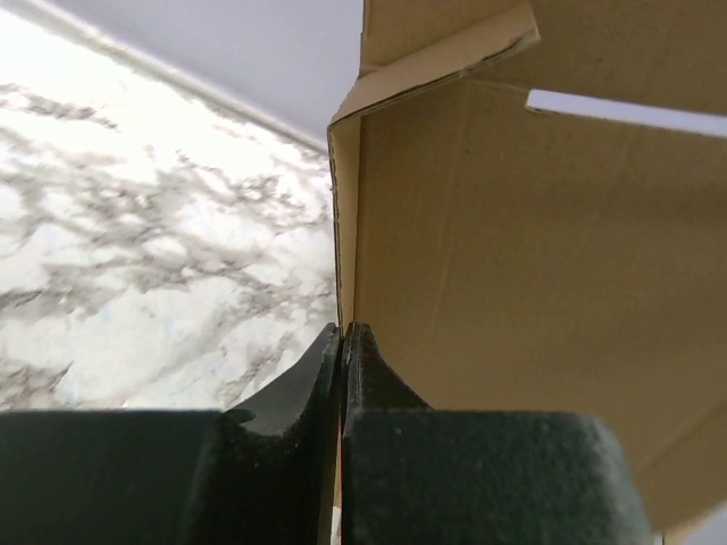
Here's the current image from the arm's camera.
Q: Estimate the camera's range to the spot at (42, 157). Give it in millimeters.
A: 328 mm
Q: How distant is the spot at (77, 273) from the spot at (42, 157) in millimeters?
A: 92 mm
Q: How far into the scene is the spot at (77, 273), counting from the camera in millimeters?
A: 321 mm
Q: Out of the spot at (43, 464) and the spot at (92, 256), which one is the farther away?
A: the spot at (92, 256)
Q: is the spot at (175, 303) more distant from the lens than the spot at (43, 271)
True or false?
A: true
